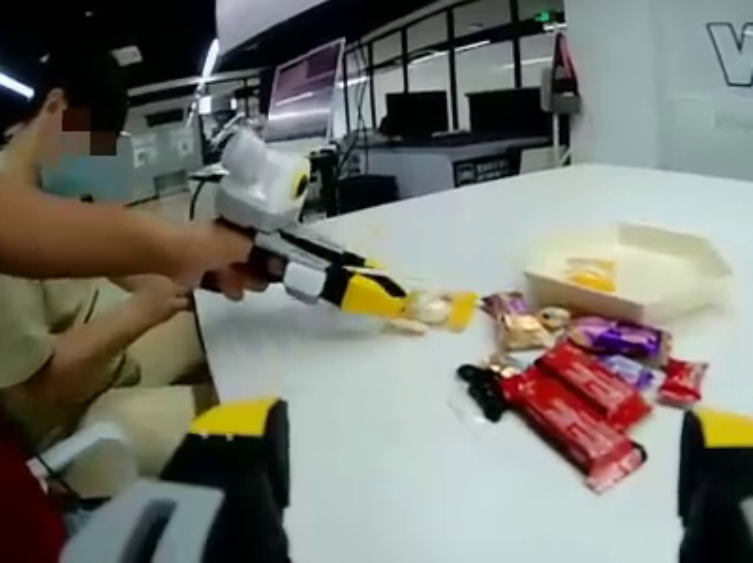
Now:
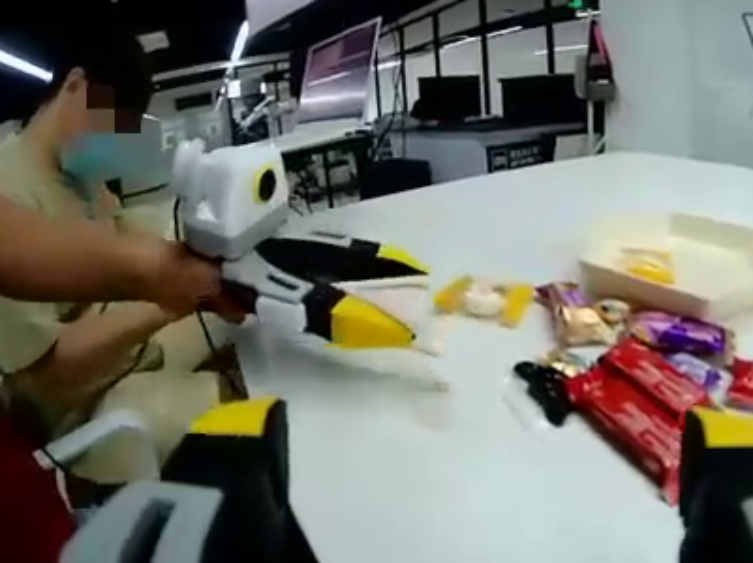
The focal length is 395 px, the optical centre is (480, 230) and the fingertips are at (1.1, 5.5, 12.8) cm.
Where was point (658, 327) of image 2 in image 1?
[594, 331]
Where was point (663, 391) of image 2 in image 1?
[593, 389]
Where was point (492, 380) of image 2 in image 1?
[437, 381]
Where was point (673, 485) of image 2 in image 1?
[599, 474]
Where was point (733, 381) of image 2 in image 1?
[665, 380]
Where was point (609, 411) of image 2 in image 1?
[540, 408]
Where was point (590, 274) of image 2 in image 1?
[534, 284]
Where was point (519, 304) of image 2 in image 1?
[465, 312]
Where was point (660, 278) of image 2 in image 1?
[601, 286]
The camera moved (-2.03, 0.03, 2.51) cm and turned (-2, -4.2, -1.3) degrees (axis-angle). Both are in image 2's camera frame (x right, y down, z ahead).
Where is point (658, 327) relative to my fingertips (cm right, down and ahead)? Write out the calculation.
In image 1: (594, 331)
Lens distortion: too large to triangulate
Estimated depth ≈ 24.2 cm
Right of the camera ≈ 12.0 cm
Down from the camera ≈ 6.5 cm
From the fingertips = (right, down, depth) - fingertips = (12.0, 6.5, 24.2) - (1.1, 5.5, 12.8) = (10.9, 1.0, 11.4) cm
Between the fingers? no
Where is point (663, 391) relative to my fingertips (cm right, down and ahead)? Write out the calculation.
In image 1: (593, 389)
Lens distortion: too large to triangulate
Estimated depth ≈ 19.0 cm
Right of the camera ≈ 10.2 cm
Down from the camera ≈ 8.9 cm
From the fingertips = (right, down, depth) - fingertips = (10.2, 8.9, 19.0) - (1.1, 5.5, 12.8) = (9.1, 3.4, 6.2) cm
Between the fingers? no
